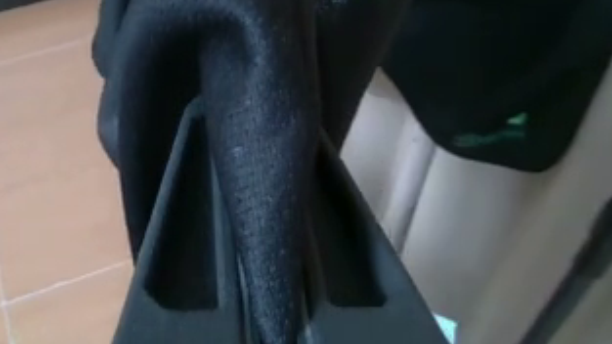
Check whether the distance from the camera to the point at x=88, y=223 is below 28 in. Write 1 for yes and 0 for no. 0
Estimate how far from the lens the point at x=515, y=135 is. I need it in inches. 30.6
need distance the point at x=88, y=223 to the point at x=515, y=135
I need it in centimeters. 98.5
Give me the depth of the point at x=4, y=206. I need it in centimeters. 140.4
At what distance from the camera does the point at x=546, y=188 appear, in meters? 0.863
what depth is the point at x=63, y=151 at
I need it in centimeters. 153.3
